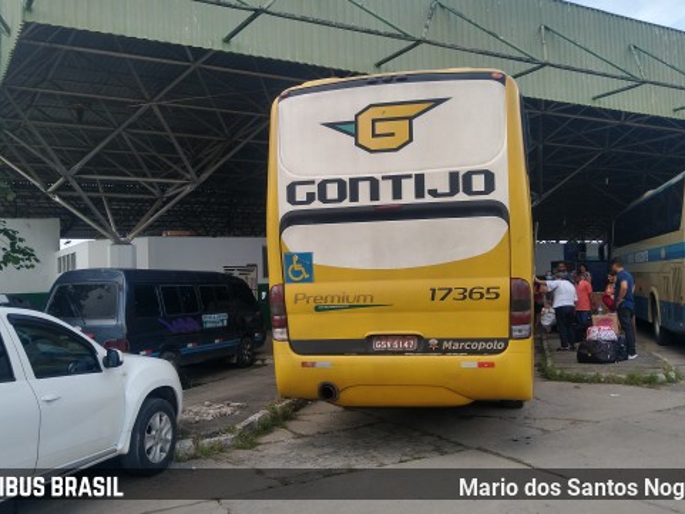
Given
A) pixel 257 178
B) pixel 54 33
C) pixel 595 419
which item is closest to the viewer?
pixel 595 419

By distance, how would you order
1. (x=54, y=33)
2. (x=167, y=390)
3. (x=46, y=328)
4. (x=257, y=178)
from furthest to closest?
(x=257, y=178) > (x=54, y=33) > (x=167, y=390) > (x=46, y=328)

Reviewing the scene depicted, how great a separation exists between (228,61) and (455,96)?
33.7 ft

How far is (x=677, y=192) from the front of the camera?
1363 cm

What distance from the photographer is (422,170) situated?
6.64m

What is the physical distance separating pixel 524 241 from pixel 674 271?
8646mm

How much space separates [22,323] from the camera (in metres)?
5.47

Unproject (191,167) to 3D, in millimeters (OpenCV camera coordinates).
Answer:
(-4863, -2894, 22128)

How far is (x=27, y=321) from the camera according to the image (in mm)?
5548

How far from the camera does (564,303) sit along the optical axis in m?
14.0

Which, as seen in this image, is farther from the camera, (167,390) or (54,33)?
(54,33)

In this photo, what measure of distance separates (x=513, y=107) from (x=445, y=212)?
1.23 meters

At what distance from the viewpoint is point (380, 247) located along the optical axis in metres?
6.70

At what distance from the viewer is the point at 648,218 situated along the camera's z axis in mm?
16574

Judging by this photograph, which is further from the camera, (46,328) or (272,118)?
(272,118)

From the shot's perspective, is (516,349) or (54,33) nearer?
(516,349)

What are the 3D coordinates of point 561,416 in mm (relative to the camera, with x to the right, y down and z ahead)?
(2763, 2009, 8498)

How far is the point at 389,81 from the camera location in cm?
690

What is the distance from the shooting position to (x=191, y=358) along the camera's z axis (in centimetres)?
1240

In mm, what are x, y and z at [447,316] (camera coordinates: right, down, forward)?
(1012, 574, 6507)

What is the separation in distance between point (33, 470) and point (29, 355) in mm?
868

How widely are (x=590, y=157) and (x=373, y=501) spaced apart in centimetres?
2408

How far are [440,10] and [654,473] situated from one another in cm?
1302
